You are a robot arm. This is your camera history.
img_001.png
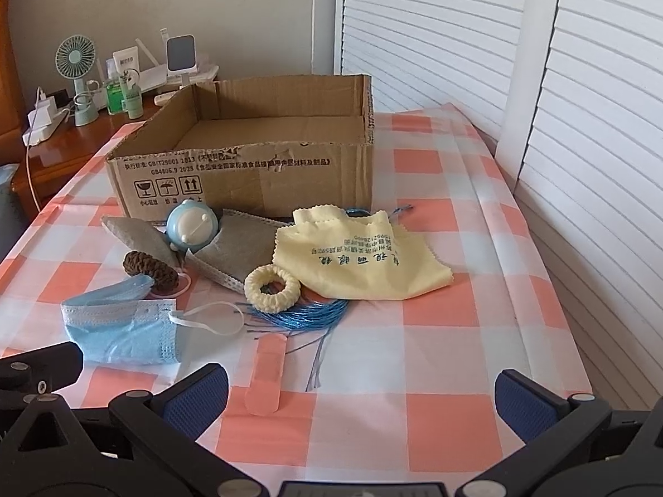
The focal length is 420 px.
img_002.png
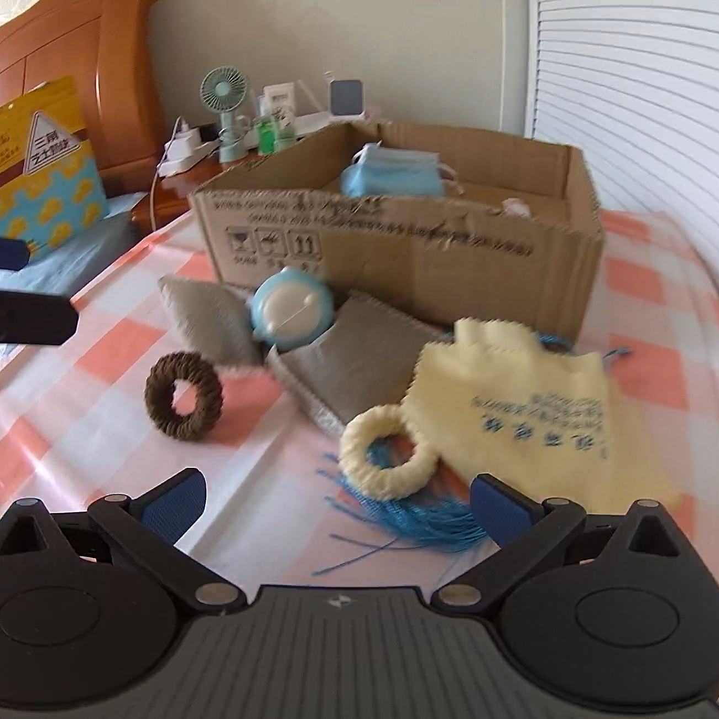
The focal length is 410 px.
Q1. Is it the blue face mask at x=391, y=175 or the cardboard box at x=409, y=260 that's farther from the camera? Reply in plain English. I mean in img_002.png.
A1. Measured from the camera, the farther of the blue face mask at x=391, y=175 and the cardboard box at x=409, y=260 is the blue face mask.

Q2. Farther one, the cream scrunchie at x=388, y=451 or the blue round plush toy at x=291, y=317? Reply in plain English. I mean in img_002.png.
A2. Of the cream scrunchie at x=388, y=451 and the blue round plush toy at x=291, y=317, the more remote from the camera is the blue round plush toy.

